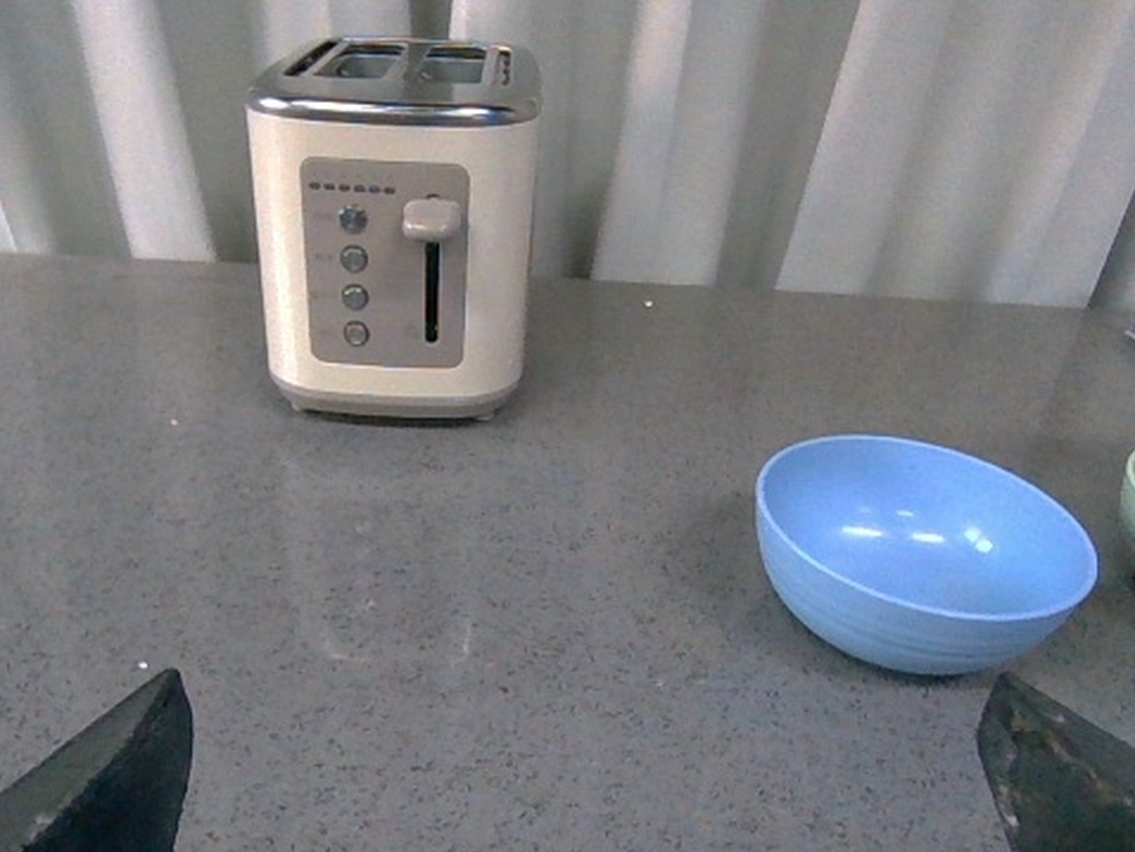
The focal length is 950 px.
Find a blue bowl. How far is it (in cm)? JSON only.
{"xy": [912, 554], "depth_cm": 43.7}
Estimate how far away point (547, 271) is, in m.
0.79
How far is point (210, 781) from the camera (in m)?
0.33
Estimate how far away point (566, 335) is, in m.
0.69
